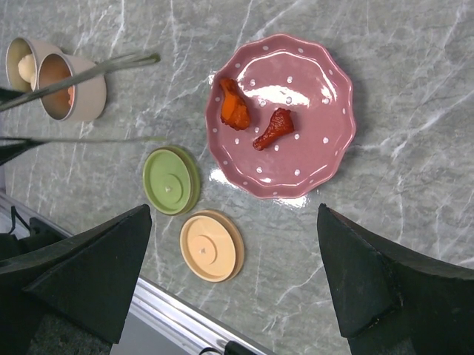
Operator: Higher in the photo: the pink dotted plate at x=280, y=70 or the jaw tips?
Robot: The pink dotted plate at x=280, y=70
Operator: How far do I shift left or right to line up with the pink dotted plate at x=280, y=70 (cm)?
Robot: Right 4.9 centimetres
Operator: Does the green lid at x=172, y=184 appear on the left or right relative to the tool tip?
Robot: Left
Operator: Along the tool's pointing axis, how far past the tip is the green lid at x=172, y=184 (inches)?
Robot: 8.0 inches
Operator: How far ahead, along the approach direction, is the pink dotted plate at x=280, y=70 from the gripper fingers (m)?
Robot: 0.241 metres
